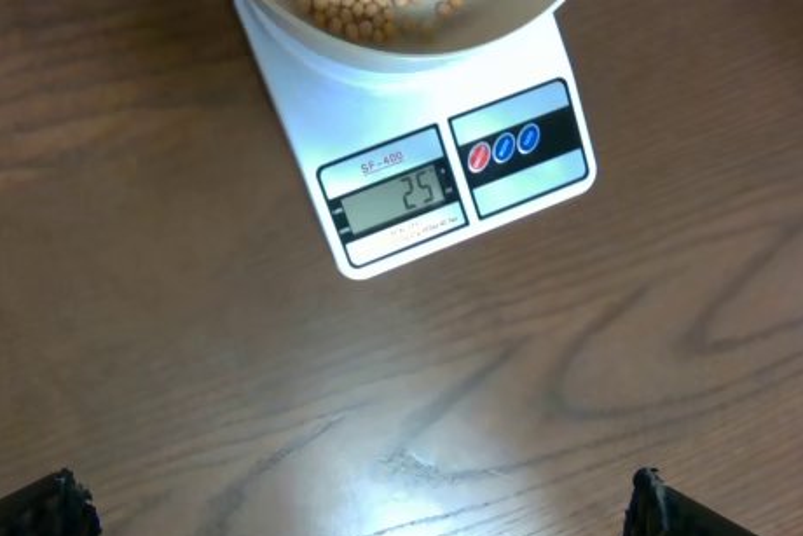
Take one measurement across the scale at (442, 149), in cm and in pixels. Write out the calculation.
True span ≈ 15.0 cm
Opposite edges: (291, 144), (561, 38)
Span in pixels = √((561 − 291)² + (144 − 38)²) = 290 px
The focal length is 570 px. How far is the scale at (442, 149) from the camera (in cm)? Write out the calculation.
Distance = focal length × true span ÷ span in pixels = 570 × 15.0 ÷ 290 = 29.5 cm
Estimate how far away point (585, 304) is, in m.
0.33
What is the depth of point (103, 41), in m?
0.29
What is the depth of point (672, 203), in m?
0.33
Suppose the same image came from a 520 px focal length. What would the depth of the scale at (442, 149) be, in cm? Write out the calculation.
Distance = focal length × true span ÷ span in pixels = 520 × 15.0 ÷ 290 = 26.9 cm
